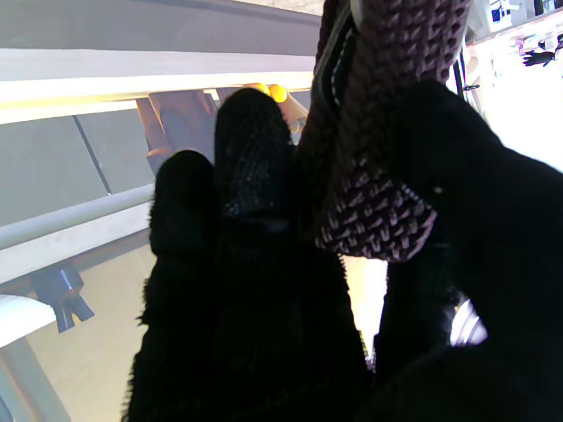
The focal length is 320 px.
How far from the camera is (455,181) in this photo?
7.0 centimetres

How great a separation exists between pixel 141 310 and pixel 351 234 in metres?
0.316

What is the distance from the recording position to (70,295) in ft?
1.041

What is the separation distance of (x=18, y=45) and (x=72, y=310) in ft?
0.836

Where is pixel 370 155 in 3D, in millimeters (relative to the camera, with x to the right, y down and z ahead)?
(28, -17, 97)

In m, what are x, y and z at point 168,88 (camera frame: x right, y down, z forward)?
(-0.138, -0.152, 0.414)

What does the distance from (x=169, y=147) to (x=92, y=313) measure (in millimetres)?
196

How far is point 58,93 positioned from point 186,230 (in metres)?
0.333

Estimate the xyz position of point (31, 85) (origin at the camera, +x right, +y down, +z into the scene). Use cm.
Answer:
(-23.5, -11.9, 32.6)

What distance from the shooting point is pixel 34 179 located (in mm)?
317

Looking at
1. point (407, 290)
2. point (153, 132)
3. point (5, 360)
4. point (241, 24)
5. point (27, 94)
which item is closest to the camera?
point (407, 290)

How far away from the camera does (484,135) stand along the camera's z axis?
2.84 inches

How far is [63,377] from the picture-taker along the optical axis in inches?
12.02

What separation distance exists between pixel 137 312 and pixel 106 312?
0.028 metres

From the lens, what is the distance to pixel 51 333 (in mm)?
305

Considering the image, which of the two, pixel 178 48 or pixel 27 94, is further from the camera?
pixel 178 48

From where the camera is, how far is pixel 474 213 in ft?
0.210

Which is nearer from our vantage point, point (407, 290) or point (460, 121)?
point (460, 121)

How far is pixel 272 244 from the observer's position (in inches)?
3.65

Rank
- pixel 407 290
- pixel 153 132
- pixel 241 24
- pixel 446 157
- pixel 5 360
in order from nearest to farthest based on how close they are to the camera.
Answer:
pixel 446 157 < pixel 407 290 < pixel 5 360 < pixel 153 132 < pixel 241 24

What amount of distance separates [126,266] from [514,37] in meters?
3.145

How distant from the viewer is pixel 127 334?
1.121 ft

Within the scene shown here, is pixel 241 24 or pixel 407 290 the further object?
pixel 241 24
